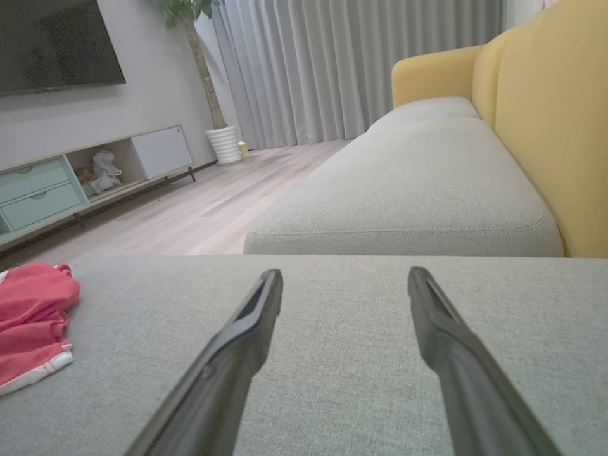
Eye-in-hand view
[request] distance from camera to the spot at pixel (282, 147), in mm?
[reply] About 4103 millimetres.
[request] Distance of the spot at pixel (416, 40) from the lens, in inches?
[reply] 122.8 inches.
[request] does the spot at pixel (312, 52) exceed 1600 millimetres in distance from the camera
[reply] Yes.
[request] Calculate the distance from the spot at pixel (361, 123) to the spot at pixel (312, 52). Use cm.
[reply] Best guess: 90.5 centimetres.
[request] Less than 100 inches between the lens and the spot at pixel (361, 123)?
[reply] No.
